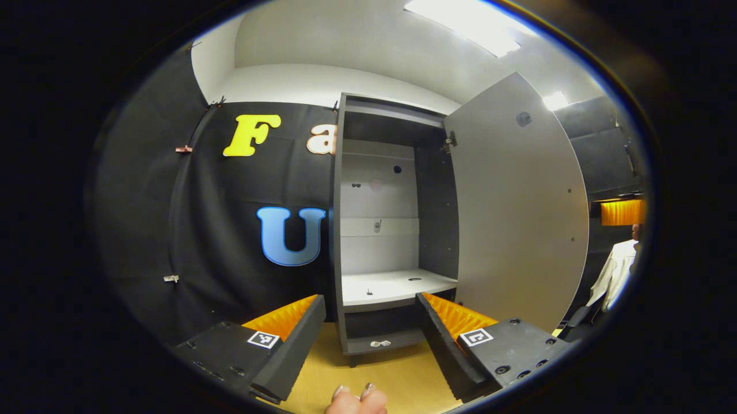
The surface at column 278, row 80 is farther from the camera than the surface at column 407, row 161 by 145 millimeters.
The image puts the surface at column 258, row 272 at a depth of 674 millimeters.
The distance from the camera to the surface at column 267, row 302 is 661 millimeters.
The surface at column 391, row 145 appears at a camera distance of 772 millimeters.
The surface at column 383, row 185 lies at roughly 745 millimeters from the camera.
